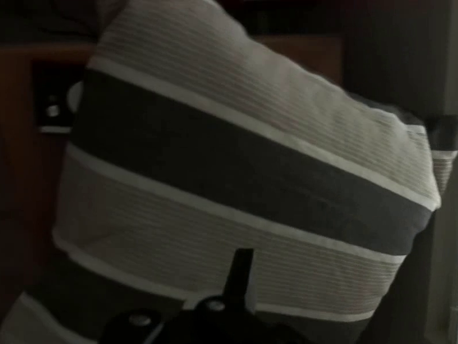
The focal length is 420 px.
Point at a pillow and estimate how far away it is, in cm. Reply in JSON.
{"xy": [243, 173], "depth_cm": 36.0}
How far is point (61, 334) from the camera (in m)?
0.377
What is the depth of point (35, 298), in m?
0.376
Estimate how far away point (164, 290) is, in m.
0.372
